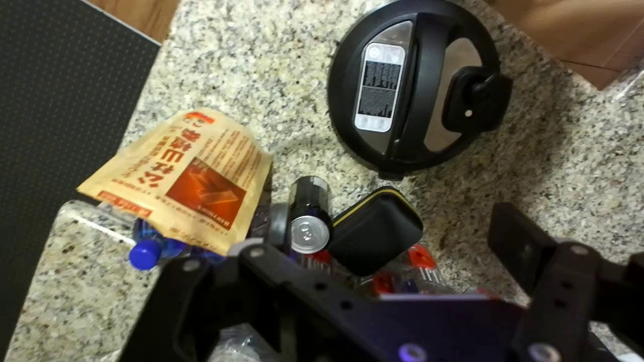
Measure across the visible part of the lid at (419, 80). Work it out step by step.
Physical span ≈ 22.0 cm
Endpoints: (331, 122), (495, 45)
Span in pixels = √((495 - 331)² + (122 - 45)²) = 181 px
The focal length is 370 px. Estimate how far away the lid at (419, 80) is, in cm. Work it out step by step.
Depth = focal length × physical span / span in pixels = 370 × 22.0 / 181 = 45.0 cm
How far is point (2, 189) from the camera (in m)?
1.434
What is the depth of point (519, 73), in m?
0.494
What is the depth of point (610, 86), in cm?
51.0
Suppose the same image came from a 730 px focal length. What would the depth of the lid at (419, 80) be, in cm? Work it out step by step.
Depth = focal length × physical span / span in pixels = 730 × 22.0 / 181 = 88.7 cm
